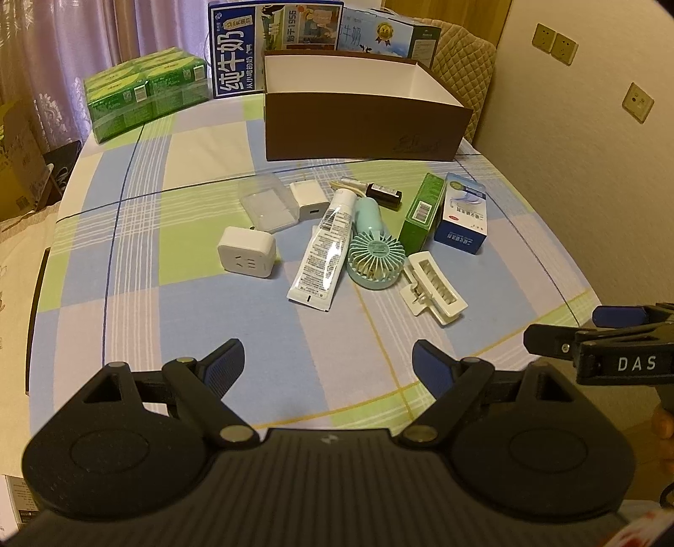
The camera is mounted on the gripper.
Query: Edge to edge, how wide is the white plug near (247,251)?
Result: Edge to edge, the white plug near (247,251) spans 63 mm.
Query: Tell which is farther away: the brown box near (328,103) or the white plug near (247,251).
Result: Seen from the camera, of the brown box near (328,103) and the white plug near (247,251) the further one is the brown box.
